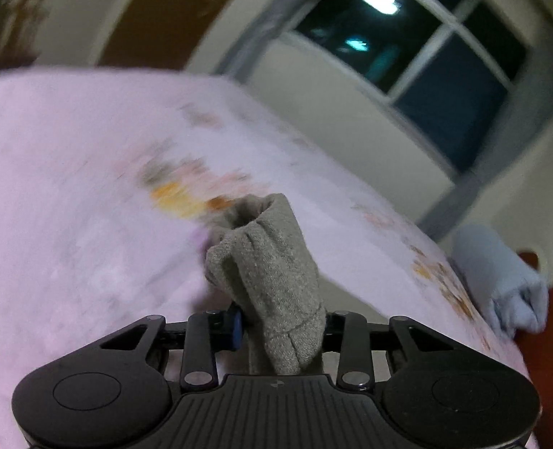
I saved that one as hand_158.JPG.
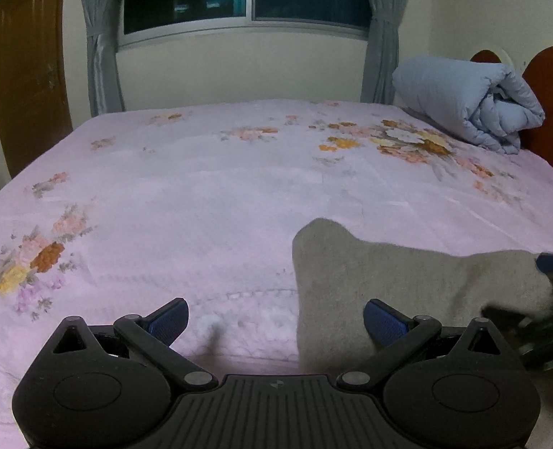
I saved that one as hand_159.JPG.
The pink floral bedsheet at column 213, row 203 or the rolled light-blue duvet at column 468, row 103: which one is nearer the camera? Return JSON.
{"answer": "pink floral bedsheet"}
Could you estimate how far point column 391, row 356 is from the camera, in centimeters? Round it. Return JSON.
{"answer_cm": 7}
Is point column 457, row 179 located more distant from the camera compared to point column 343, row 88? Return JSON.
{"answer": false}
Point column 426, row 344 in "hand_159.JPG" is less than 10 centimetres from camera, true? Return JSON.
{"answer": true}
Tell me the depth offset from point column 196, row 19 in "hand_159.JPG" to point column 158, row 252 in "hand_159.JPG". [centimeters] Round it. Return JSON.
{"answer_cm": -92}
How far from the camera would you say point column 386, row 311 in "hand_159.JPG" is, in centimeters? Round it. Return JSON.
{"answer_cm": 12}
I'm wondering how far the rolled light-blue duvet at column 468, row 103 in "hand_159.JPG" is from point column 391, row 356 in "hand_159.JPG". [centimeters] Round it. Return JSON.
{"answer_cm": 89}
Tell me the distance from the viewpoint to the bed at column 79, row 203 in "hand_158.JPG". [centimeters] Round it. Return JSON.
{"answer_cm": 17}
